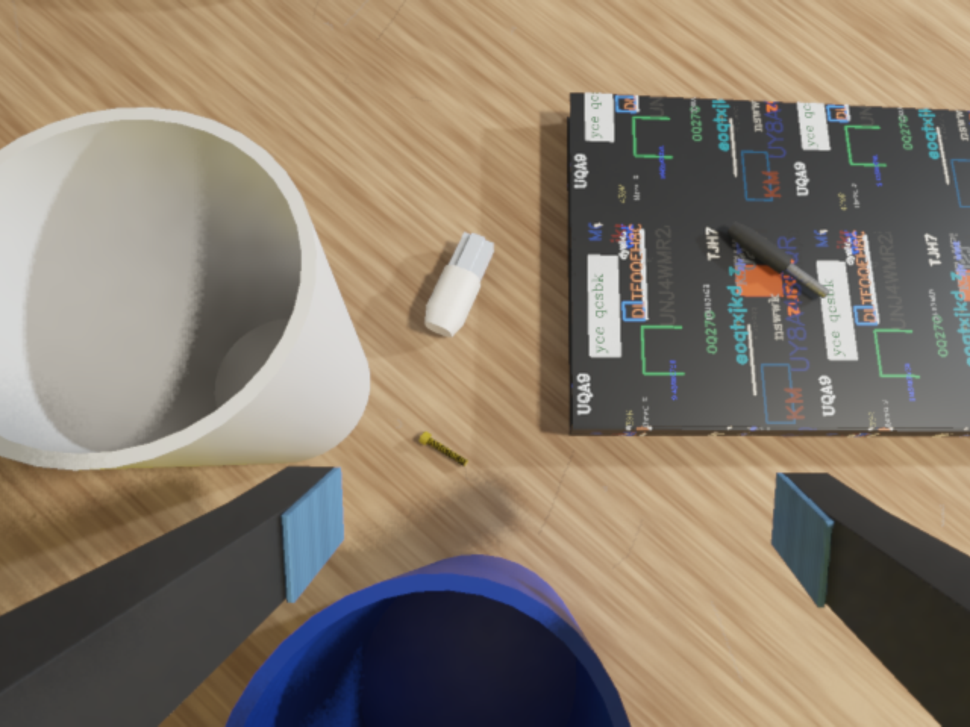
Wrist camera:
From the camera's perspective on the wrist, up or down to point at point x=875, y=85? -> up
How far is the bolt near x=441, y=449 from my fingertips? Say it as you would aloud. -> ninety-seven millimetres
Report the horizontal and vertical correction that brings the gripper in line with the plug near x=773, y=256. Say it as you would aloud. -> seventy-seven millimetres to the right; fifty-three millimetres up
